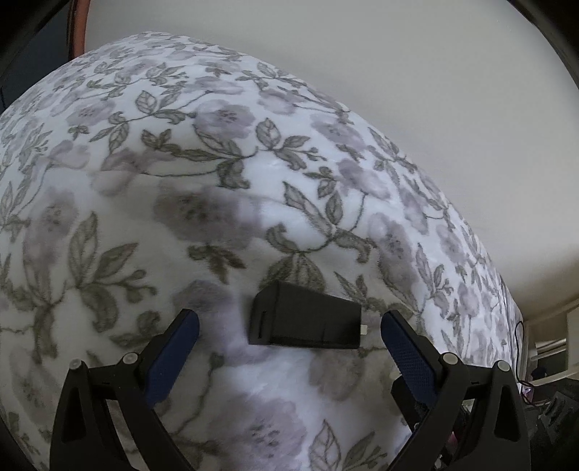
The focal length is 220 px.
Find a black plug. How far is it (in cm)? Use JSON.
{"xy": [290, 314], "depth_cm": 9.5}
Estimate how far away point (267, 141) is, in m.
0.191
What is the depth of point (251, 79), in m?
0.237
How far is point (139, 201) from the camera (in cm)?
12.2
